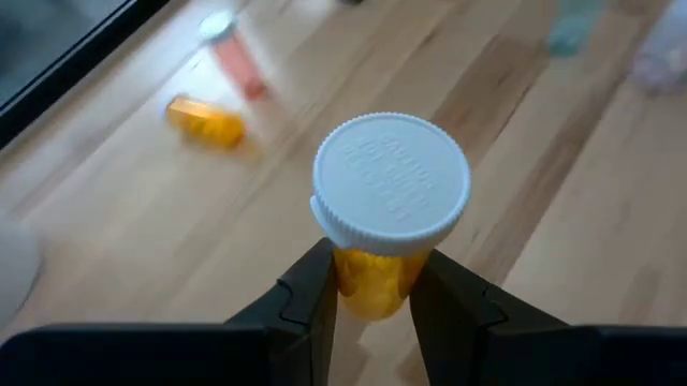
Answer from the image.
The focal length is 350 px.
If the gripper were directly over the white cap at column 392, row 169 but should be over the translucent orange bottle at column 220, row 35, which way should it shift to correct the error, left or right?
Left.

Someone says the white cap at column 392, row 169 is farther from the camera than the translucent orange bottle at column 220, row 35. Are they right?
No.

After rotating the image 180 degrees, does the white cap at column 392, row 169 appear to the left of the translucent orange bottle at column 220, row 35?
Yes.

